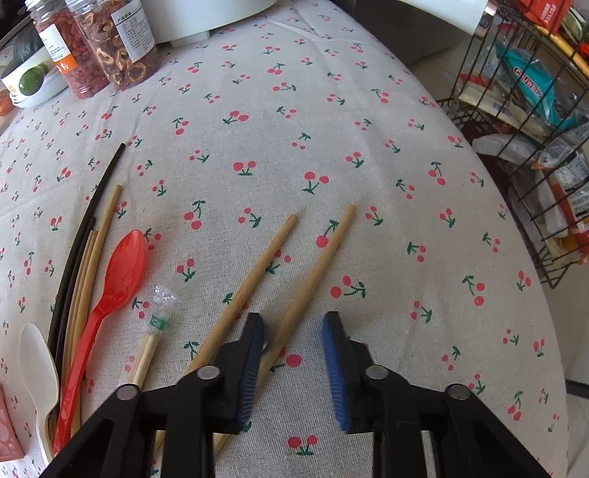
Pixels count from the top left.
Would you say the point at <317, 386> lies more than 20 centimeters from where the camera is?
No

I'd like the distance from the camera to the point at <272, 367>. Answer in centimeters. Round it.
12 centimeters, roughly.

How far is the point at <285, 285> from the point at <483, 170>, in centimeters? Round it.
That's roughly 16 centimeters.

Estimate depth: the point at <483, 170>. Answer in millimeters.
157 millimeters.

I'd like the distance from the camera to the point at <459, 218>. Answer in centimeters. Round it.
Close to 14 centimeters.

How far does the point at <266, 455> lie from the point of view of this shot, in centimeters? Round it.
10 centimeters.

